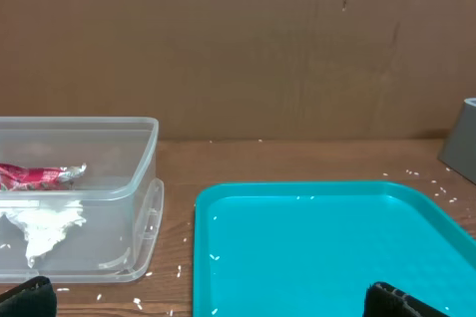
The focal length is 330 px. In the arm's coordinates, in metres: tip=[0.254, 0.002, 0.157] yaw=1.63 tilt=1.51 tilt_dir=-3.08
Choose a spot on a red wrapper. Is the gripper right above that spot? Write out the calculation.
Red wrapper: pixel (12, 177)
Spot straight below the gripper: below the picture
Offset right in the picture ~ -0.249 m
Offset up in the picture ~ 0.288 m
Picture right, in the arm's axes = (cos(yaw), sin(yaw)) = (cos(1.63), sin(1.63)) = (-0.059, 0.998)
Picture up, in the arm's axes = (-sin(yaw), cos(yaw)) = (-0.998, -0.059)
Move = offset right * picture right + offset up * picture up = -0.249 * (-0.059, 0.998) + 0.288 * (-0.998, -0.059) = (-0.273, -0.265) m
New position = tip + move = (0.254, 0.002) + (-0.273, -0.265) = (-0.019, -0.263) m
Distance to move = sqrt((-0.273)**2 + (-0.265)**2) = 0.380 m
Lined up (within 0.02 m)? 0.380 >= 0.02, so no
